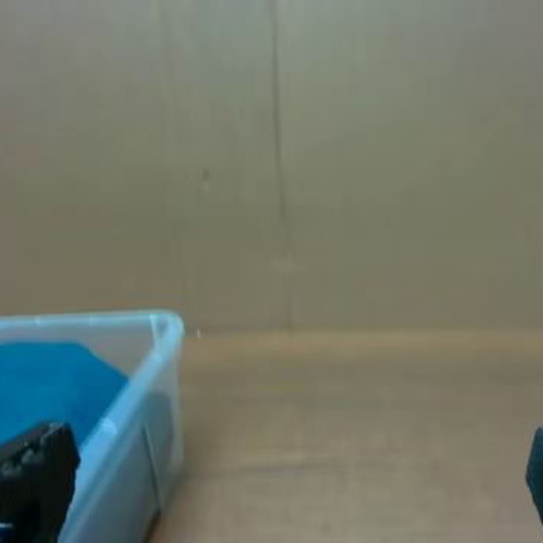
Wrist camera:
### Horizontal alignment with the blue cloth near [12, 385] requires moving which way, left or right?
Left.

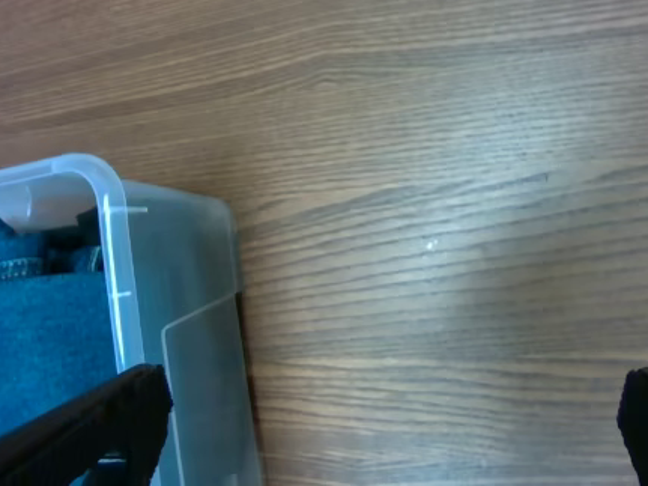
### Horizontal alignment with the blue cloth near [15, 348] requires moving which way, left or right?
Left.

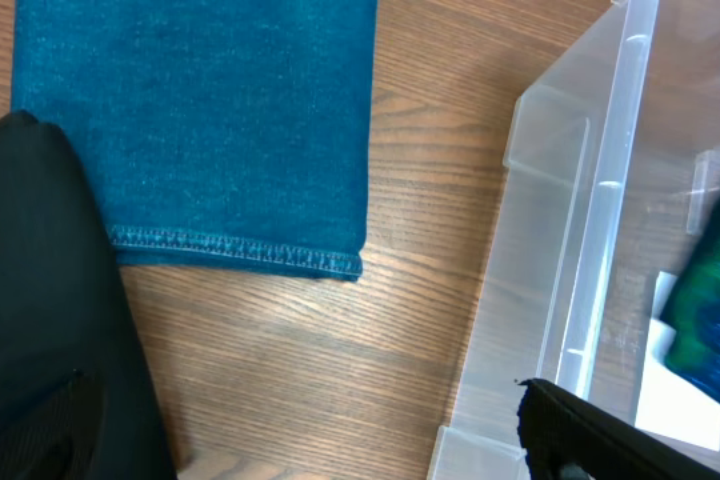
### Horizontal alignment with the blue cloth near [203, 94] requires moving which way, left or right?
Left.

